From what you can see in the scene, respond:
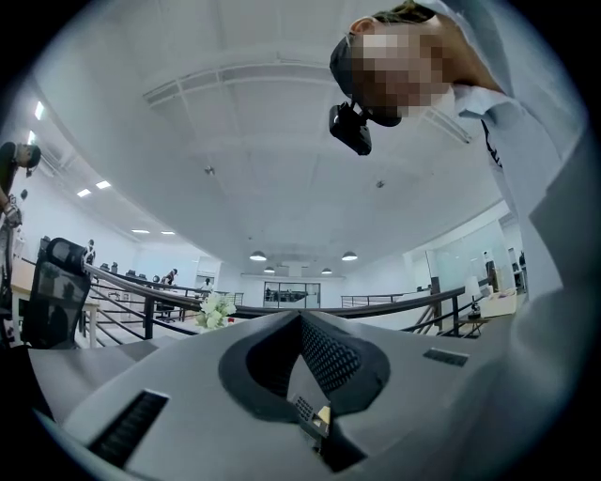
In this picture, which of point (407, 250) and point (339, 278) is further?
point (339, 278)

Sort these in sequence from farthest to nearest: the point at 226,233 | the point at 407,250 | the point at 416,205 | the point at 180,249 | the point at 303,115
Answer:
the point at 180,249
the point at 226,233
the point at 407,250
the point at 416,205
the point at 303,115

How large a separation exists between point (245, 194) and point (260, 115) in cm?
201.6

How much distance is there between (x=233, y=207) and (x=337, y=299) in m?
5.850

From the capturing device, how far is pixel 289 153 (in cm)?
243.9

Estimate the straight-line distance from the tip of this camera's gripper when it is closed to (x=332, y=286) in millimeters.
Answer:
6976

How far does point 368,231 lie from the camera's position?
4.838 metres

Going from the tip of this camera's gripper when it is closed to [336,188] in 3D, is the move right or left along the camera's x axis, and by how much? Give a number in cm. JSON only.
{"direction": "right", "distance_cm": 84.6}

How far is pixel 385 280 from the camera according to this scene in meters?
4.548

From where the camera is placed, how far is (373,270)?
526.4 cm

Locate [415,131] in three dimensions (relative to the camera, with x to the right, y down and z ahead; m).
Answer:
(1.981, -1.859, 1.688)

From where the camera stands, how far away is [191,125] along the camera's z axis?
66.02 inches

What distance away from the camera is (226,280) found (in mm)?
5419

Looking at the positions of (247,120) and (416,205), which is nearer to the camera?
(247,120)

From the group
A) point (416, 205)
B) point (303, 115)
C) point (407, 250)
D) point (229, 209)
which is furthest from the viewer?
point (229, 209)

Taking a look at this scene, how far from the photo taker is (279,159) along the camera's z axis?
100.36 inches

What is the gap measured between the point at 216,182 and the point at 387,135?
12.086 ft

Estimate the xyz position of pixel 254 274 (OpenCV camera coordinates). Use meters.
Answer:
(-2.295, 1.742, 6.665)

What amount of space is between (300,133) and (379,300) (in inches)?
216.13

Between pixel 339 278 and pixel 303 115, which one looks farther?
pixel 339 278

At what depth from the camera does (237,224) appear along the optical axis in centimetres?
457.4

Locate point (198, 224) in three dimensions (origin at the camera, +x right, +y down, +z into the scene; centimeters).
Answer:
(-253.8, -35.8, 307.7)

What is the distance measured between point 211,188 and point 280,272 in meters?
4.715

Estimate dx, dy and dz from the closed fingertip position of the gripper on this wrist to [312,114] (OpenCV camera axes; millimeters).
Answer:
(167, -1971, 1639)

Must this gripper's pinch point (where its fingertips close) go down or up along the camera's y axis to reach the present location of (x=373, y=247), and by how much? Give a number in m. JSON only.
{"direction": "down", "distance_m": 0.235}

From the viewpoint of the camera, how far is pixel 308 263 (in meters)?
6.532

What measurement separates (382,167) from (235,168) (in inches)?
122.24
